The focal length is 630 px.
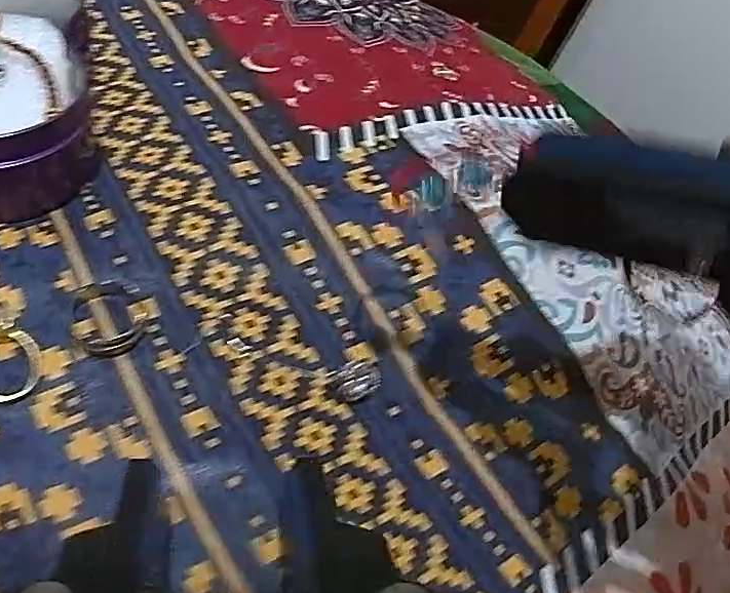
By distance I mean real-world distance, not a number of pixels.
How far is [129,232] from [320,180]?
0.065m

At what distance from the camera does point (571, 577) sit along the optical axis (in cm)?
14.6

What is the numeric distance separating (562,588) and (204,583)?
0.089 meters

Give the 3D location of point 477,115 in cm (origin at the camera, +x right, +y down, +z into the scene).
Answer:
(4.9, -7.4, 25.2)

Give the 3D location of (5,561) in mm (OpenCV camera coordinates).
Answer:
(-74, 57, 110)

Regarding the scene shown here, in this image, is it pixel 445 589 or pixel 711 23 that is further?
pixel 711 23

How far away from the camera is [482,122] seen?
0.817ft

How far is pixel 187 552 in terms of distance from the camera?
0.126m

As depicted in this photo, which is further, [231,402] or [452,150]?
[452,150]

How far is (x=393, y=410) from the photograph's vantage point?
0.538 ft

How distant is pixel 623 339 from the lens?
0.672 ft

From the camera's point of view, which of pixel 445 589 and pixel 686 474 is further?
pixel 686 474

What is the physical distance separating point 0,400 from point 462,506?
11.8 cm

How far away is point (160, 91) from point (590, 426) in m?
0.184

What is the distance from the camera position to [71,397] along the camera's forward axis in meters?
0.140

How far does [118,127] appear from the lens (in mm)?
199

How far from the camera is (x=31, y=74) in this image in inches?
6.95

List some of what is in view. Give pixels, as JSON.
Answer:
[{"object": "small silver ring", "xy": [356, 384]}, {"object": "gold ring", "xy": [2, 363]}, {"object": "darker ring", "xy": [110, 317]}]
